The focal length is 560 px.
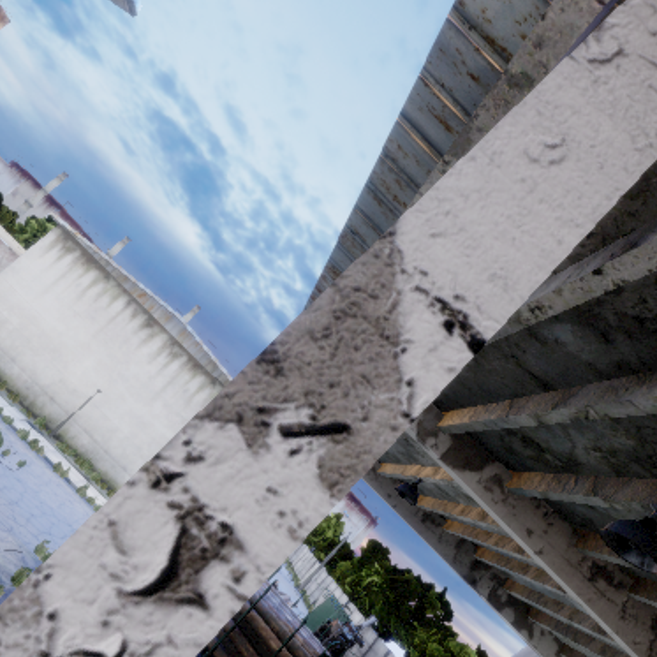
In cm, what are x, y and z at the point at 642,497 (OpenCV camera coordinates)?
(289, 158, 509)

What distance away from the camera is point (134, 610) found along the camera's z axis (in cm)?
118

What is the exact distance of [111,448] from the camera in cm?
2870

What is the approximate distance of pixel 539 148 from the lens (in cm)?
162

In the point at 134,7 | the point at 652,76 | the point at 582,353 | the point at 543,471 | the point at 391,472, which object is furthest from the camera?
the point at 391,472

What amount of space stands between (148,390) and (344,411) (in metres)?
30.1

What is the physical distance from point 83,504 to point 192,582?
24585 mm

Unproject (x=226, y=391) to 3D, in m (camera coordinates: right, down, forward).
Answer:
(-0.24, 0.16, 1.32)

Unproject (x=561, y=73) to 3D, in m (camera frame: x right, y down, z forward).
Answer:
(0.65, -0.71, 1.68)

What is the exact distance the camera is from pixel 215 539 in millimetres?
1245

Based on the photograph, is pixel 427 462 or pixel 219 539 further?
pixel 427 462

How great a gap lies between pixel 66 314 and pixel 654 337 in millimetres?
30681

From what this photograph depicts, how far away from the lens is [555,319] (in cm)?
433

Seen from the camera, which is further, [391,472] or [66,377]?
[66,377]

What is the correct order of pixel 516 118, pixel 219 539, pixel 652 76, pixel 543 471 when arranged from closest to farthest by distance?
1. pixel 219 539
2. pixel 516 118
3. pixel 652 76
4. pixel 543 471

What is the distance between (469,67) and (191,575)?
2940 millimetres

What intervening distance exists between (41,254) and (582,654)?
29989 mm

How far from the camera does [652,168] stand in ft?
9.34

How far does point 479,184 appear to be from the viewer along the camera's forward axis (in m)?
1.56

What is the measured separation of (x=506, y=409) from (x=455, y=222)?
4.70 metres

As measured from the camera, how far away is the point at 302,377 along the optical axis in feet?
4.47

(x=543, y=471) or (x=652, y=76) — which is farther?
(x=543, y=471)

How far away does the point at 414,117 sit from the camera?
12.4ft
